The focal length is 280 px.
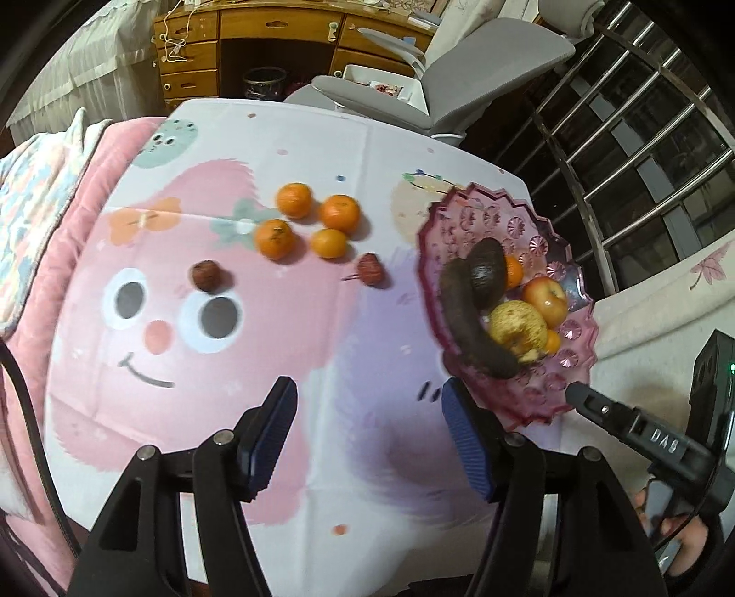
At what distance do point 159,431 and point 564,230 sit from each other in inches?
29.13

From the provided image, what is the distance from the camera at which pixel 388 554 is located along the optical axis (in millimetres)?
208

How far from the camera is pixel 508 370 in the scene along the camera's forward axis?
244mm

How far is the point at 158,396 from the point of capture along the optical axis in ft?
0.668

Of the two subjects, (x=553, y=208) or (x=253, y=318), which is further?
(x=553, y=208)

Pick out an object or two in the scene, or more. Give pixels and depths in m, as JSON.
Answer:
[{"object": "pink dish", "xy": [513, 391], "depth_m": 0.254}]

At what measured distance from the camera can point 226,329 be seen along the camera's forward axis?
0.793 feet

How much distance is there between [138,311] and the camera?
0.721 feet

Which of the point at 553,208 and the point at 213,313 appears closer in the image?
the point at 213,313

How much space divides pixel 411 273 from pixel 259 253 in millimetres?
167

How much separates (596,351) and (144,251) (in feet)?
1.822

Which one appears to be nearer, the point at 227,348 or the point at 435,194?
the point at 227,348

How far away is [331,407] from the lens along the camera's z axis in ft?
0.806

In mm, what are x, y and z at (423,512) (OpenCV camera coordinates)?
(58, 204, 231)

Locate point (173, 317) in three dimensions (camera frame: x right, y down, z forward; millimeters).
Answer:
(-188, 6, 230)

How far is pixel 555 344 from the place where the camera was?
27.6cm

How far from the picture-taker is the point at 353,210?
28.0 centimetres

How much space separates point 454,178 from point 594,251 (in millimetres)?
307
